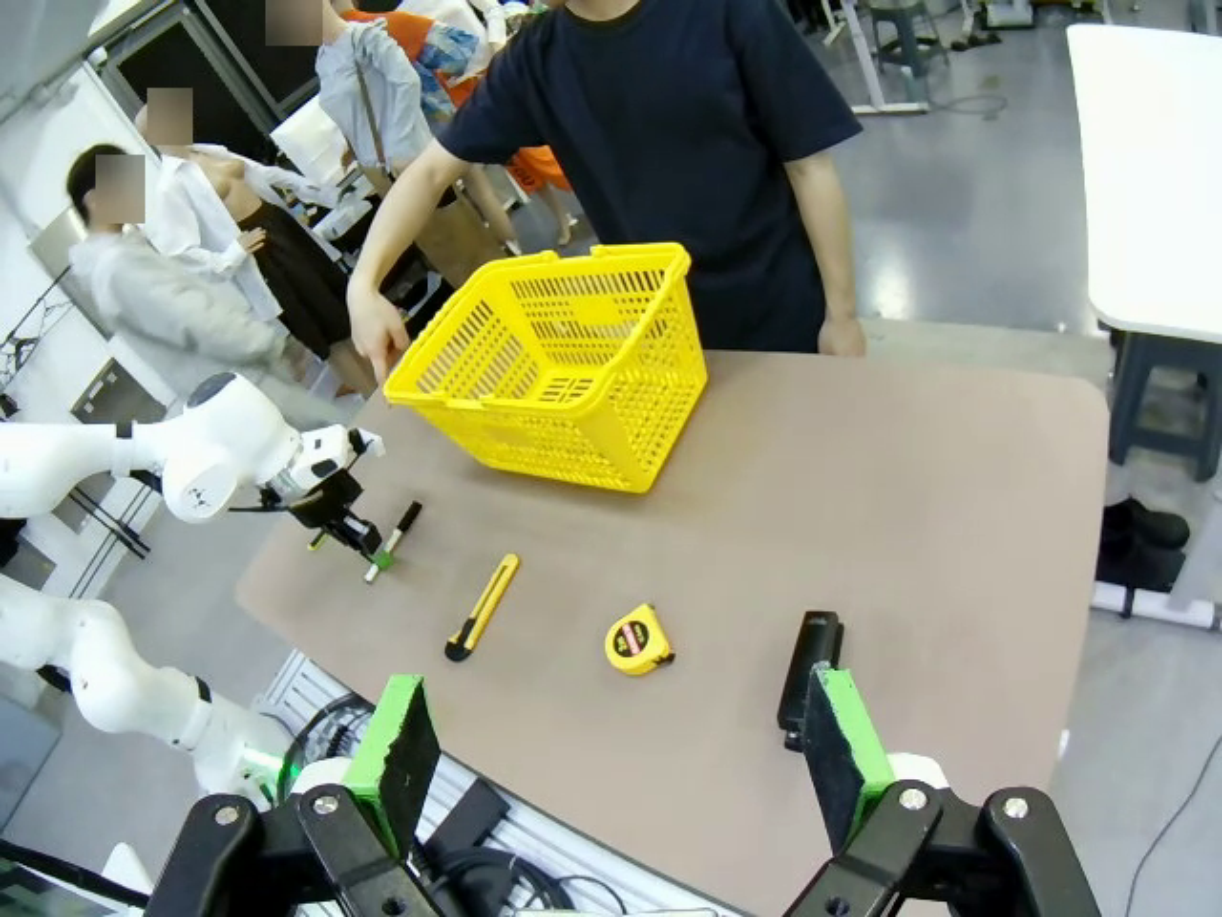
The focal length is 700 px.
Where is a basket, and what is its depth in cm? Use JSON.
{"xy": [558, 367], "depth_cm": 100.4}
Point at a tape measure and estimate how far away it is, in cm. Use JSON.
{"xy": [638, 648], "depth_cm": 64.9}
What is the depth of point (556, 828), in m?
0.734
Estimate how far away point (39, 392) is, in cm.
293.4
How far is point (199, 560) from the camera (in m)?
2.996
